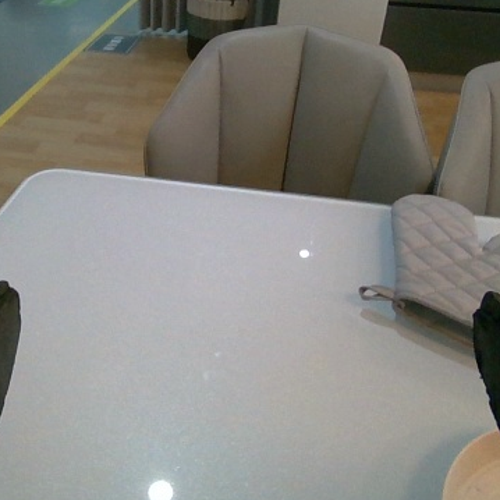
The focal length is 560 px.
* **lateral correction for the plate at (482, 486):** 8 inches right
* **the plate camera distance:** 17 inches
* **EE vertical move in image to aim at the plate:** down
